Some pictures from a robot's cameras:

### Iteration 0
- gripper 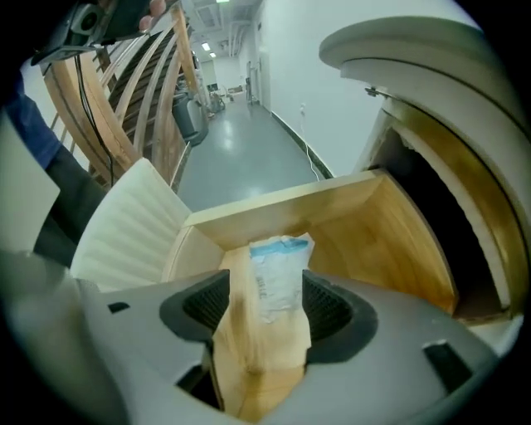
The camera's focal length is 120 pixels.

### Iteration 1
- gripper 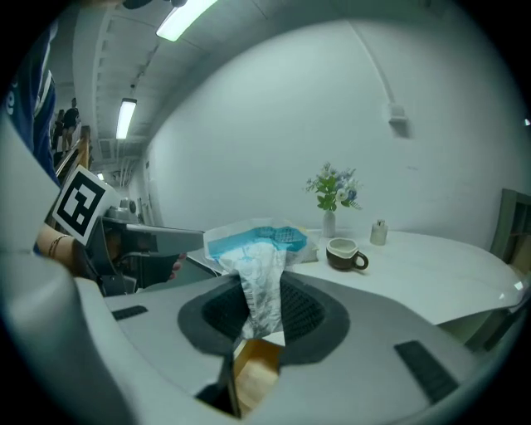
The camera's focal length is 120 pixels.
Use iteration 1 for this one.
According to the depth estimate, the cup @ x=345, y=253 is 30.0 cm from the camera.
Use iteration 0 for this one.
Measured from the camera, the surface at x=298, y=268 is 15.6 cm away.
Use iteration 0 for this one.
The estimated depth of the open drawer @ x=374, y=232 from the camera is 18.6 cm.
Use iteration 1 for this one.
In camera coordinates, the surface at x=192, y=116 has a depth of 101.7 cm.
